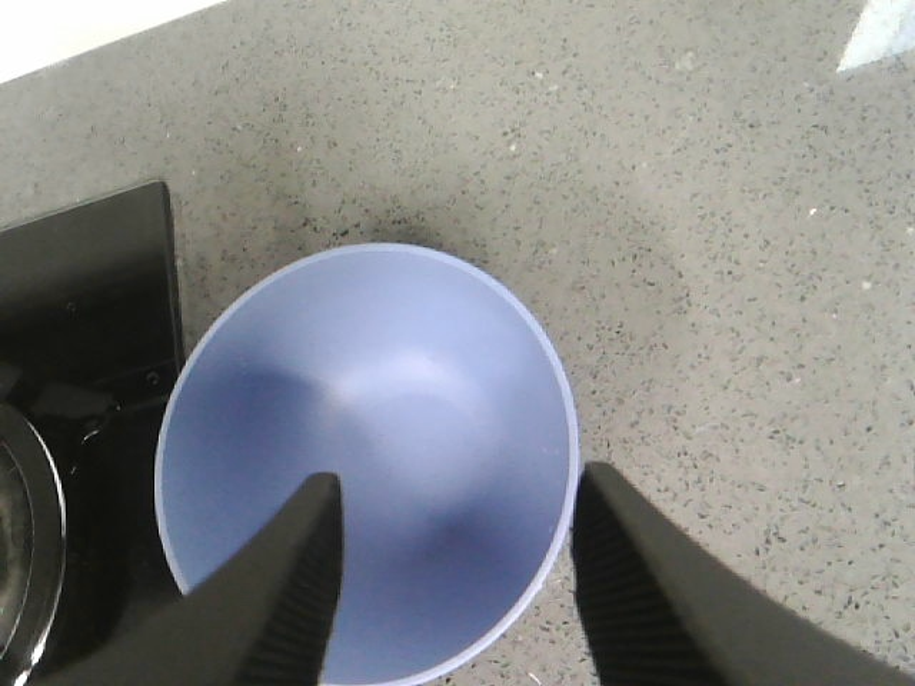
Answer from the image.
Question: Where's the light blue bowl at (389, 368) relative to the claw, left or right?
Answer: left

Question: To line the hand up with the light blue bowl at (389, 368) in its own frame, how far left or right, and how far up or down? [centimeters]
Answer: left by 3.1cm and down by 5.5cm

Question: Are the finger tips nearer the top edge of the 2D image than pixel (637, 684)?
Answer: yes

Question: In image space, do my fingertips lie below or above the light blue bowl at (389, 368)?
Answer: below

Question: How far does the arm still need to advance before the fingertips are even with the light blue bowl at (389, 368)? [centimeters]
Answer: 18.7cm

